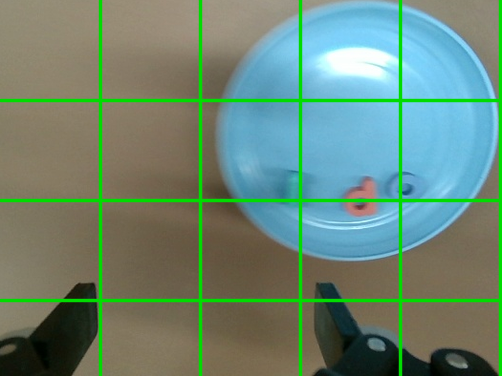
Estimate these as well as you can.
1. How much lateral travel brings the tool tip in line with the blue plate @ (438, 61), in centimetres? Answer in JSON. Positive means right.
{"right_cm": 16.0}
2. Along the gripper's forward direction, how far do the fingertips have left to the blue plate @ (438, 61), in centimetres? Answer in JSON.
{"estimate_cm": 11.2}
